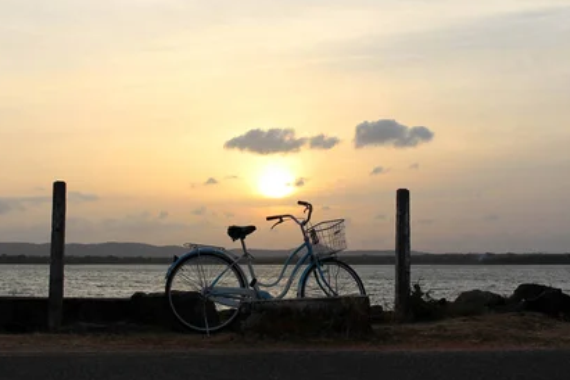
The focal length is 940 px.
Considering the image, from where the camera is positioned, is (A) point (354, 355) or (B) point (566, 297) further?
(B) point (566, 297)

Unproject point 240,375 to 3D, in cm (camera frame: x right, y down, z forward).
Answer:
(-37, 154, 781)

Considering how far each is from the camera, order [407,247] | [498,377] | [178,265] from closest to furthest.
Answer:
1. [498,377]
2. [178,265]
3. [407,247]

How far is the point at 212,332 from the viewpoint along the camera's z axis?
12.6 meters

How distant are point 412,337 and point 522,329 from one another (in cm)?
258

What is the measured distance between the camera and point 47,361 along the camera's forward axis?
344 inches

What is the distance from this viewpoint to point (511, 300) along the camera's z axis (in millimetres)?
20818

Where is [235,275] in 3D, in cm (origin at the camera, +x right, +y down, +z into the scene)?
(-66, 112, 1233)

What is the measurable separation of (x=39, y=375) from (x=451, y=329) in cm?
713

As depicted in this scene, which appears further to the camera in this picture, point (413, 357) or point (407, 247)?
point (407, 247)

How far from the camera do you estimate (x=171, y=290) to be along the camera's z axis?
12.7 m

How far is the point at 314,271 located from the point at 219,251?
49.8 inches

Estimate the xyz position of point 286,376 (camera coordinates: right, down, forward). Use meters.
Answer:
(0.01, 1.53, 7.70)

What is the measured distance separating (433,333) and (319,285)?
5.71 feet

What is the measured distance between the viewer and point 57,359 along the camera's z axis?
8.86 meters

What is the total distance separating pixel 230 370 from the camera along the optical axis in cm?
806

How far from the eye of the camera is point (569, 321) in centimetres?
1590

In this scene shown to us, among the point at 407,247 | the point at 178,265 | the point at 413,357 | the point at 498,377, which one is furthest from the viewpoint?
the point at 407,247

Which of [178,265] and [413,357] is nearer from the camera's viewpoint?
[413,357]

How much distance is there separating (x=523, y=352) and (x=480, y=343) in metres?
2.17

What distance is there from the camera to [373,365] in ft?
27.6

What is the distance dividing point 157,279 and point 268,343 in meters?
62.6

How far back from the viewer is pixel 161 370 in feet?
26.4
